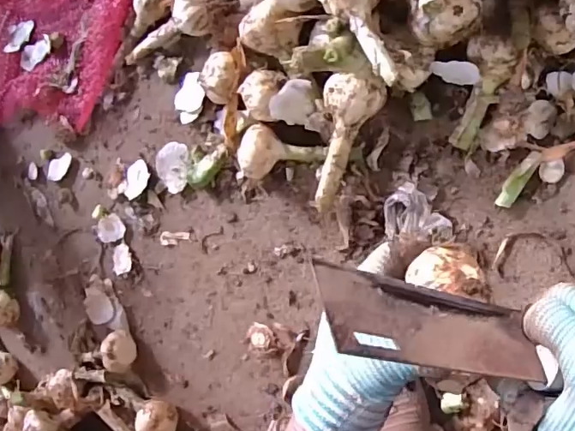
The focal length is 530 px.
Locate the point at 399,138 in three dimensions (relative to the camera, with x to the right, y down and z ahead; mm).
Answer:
(95, -68, 457)

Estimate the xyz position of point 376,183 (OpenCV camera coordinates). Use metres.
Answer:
(0.077, -0.028, 0.464)

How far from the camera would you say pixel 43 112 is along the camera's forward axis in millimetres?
558

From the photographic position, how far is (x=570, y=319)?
23.4 cm

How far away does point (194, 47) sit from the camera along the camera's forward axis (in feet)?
1.697

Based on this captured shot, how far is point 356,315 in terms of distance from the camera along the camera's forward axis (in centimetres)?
21.8

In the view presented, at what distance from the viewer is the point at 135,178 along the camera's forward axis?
0.542m

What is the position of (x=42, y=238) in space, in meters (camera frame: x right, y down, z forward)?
(-0.305, 0.010, 0.595)

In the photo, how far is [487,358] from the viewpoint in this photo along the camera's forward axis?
9.01 inches

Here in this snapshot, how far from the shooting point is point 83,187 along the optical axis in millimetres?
568

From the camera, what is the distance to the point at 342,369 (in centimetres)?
26.8

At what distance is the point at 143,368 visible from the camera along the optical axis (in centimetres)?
55.5
